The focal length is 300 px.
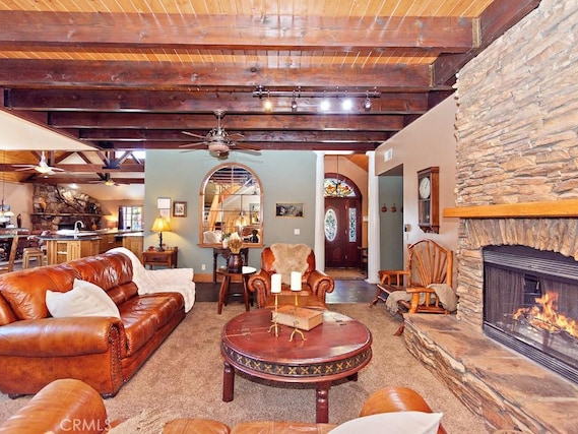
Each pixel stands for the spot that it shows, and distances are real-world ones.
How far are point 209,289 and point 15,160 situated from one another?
8.42 metres

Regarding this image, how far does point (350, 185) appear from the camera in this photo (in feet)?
28.4

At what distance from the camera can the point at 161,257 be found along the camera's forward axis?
5.81 m

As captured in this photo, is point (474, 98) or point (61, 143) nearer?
point (474, 98)

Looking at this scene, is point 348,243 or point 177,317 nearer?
point 177,317

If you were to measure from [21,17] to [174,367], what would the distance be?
10.5 ft

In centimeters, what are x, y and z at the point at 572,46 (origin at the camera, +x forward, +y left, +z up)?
(185, -167, 101)

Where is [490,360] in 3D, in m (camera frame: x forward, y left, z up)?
(2.16, -1.40, -1.00)

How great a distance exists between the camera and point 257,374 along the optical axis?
186 centimetres

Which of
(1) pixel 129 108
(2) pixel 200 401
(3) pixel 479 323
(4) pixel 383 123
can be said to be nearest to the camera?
(2) pixel 200 401

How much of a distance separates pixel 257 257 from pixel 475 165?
446 cm

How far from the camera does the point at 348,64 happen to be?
331 cm

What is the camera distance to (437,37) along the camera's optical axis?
8.42ft

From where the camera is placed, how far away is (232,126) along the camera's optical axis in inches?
185

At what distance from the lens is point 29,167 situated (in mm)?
6849

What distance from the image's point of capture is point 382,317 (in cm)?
406

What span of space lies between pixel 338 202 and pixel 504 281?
6246mm

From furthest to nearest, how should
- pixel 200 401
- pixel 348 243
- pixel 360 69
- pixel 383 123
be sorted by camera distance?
pixel 348 243 > pixel 383 123 > pixel 360 69 > pixel 200 401

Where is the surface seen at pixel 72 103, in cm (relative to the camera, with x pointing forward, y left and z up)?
(386, 288, 151)

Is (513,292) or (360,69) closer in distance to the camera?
(513,292)

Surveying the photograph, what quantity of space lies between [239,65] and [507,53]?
94.5 inches

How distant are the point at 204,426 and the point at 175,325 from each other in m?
2.53

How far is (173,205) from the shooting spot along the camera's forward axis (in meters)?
6.22
